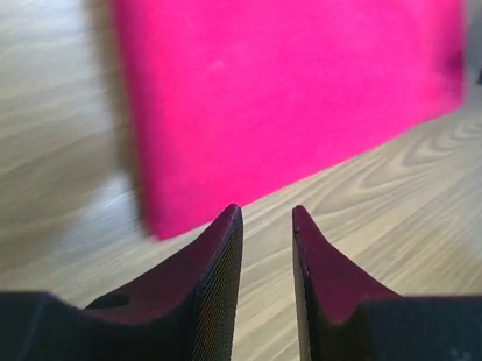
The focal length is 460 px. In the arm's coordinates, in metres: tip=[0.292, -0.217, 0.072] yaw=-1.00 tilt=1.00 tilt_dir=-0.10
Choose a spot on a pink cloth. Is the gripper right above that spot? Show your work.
Pink cloth: pixel (286, 2)
Going straight down, the gripper lands at: (182, 189)
Offset right in the picture ≈ 0.057 m
Offset up in the picture ≈ 0.079 m
Picture right, in the arm's axes = (cos(yaw), sin(yaw)) = (cos(-1.00), sin(-1.00)) = (0.540, -0.841)
Picture up, in the arm's axes = (-sin(yaw), cos(yaw)) = (0.841, 0.540)
Move = offset right × picture right + offset up × picture up = 0.057 × (0.540, -0.841) + 0.079 × (0.841, 0.540) = (0.097, -0.005) m
Goal = tip + move = (0.292, -0.217) + (0.097, -0.005) = (0.389, -0.222) m
Length of the move = √(0.097² + (-0.005)²) = 0.097 m
Lined up (within 0.02 m)? 0.097 ≥ 0.02, so no
